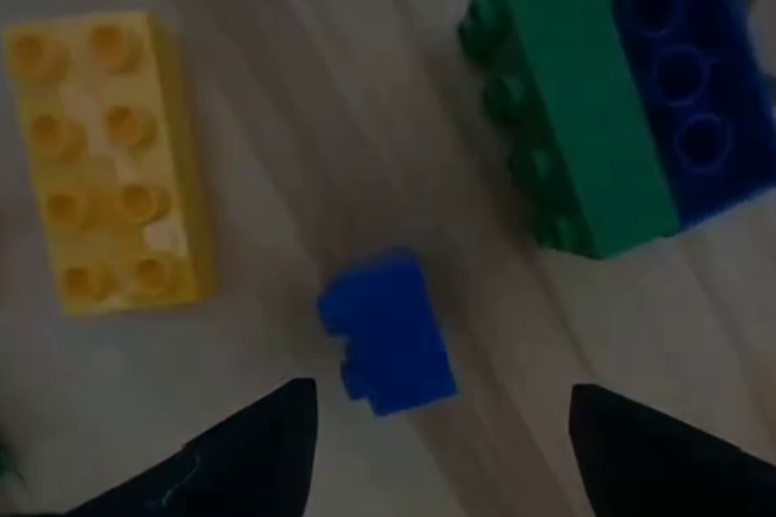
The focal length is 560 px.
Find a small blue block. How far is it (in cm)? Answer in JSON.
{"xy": [389, 330], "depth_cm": 11.9}
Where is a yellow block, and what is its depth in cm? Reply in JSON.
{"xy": [111, 159], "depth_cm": 12.2}
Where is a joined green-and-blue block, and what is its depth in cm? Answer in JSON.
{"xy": [623, 108], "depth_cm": 11.4}
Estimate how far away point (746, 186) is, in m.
0.127
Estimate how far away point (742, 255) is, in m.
0.153
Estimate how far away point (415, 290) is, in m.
0.118
